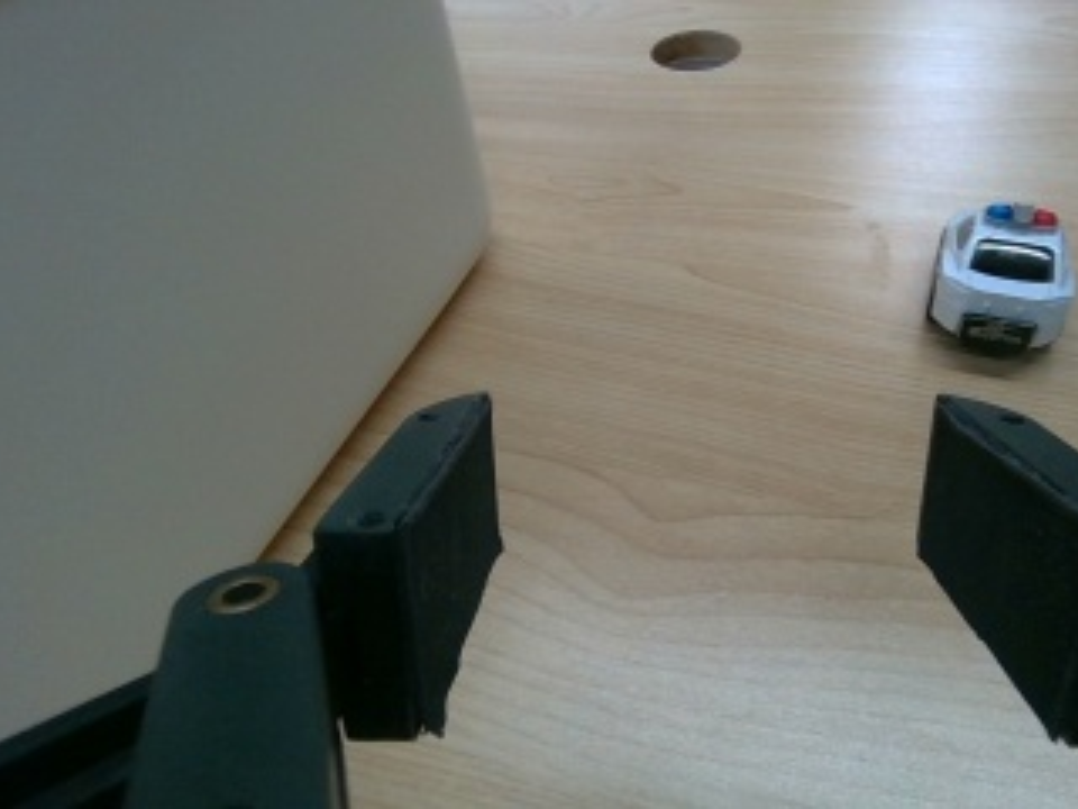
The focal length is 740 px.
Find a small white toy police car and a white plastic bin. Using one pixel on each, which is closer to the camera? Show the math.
Small white toy police car: pixel (1002, 281), depth ≈ 22.2 cm
White plastic bin: pixel (153, 305), depth ≈ 15.7 cm
Depths: 15.7 < 22.2
Closer to the camera: white plastic bin
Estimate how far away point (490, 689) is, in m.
0.18
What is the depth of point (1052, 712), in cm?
7.4
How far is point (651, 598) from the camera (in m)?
0.20
